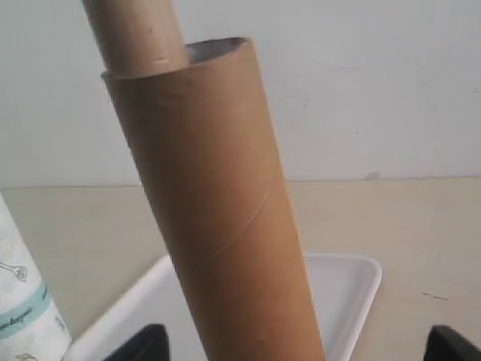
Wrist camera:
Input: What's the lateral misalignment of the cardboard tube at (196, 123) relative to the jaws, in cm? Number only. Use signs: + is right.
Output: -3.0
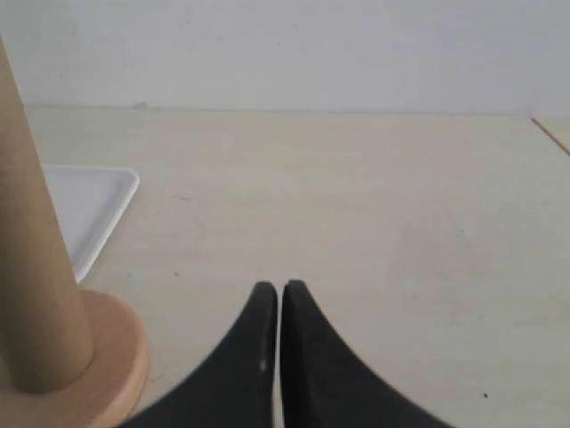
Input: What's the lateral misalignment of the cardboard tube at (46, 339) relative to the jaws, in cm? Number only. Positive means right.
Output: -13.1
